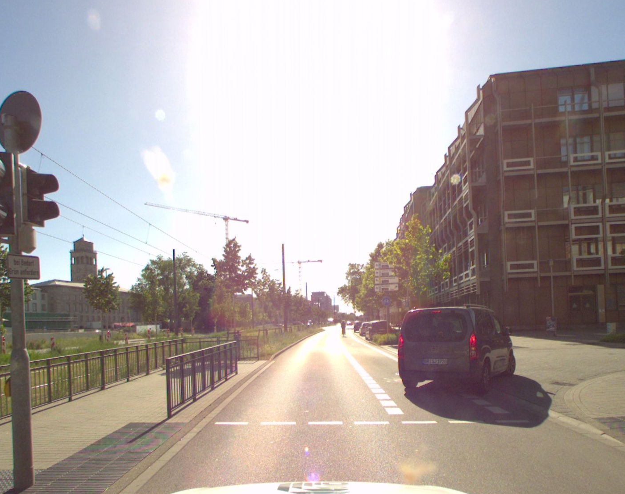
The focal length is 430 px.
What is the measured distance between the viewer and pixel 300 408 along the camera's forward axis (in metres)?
7.27

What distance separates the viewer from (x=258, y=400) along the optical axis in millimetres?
7929

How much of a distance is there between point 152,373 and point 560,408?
438 inches

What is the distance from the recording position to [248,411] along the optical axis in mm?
6968

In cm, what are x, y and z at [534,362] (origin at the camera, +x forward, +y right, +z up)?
(1328, 696, -361)

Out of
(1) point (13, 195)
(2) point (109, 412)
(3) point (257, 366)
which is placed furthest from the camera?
(3) point (257, 366)

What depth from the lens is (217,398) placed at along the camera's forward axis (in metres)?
8.13

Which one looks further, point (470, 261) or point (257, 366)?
point (470, 261)

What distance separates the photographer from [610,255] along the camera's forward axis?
33.9 metres

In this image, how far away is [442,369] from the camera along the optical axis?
8454 millimetres

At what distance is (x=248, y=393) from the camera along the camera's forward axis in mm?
8738

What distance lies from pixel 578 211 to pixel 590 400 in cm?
3334

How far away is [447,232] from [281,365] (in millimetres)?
36897

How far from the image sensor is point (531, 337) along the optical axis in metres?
26.0

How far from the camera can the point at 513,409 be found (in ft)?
22.6

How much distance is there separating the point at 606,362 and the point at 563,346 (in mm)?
7148

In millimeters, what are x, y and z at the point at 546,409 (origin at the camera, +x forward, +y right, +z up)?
(6797, 3814, -2626)

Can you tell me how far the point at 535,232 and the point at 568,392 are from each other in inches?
1213

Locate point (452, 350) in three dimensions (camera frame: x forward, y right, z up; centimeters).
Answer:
(840, 277, -203)

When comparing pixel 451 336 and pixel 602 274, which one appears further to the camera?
pixel 602 274

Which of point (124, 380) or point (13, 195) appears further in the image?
point (124, 380)

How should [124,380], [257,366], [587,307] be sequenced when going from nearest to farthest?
[124,380], [257,366], [587,307]

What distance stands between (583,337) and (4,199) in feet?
90.6
